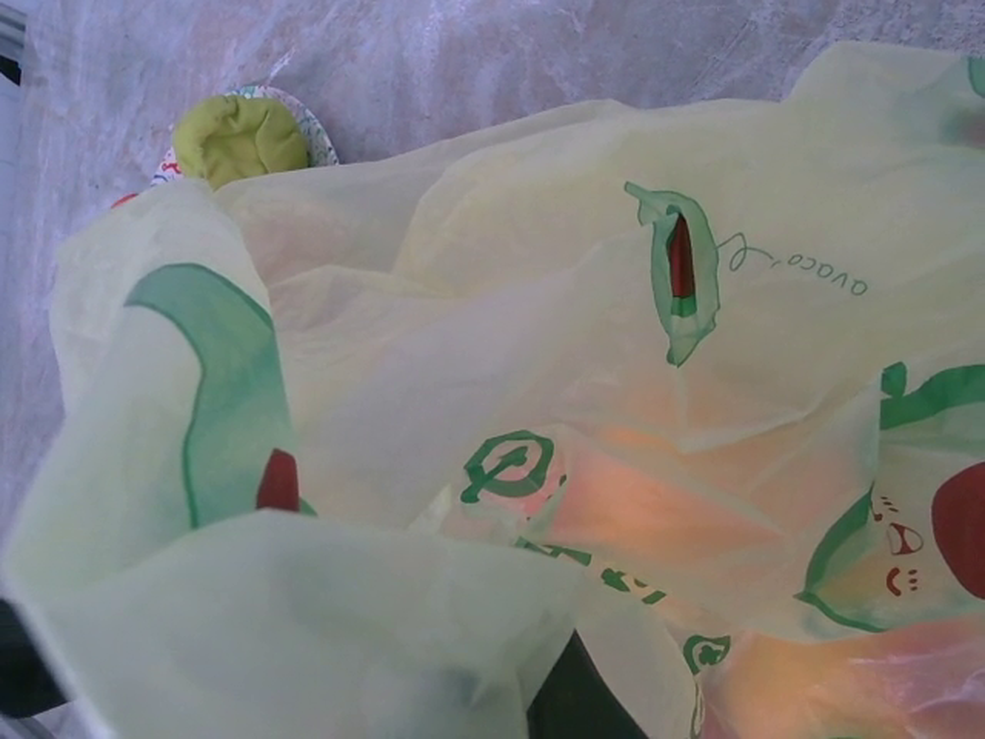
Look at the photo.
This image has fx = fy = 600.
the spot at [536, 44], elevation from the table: 0.0cm.
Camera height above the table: 21.9cm.
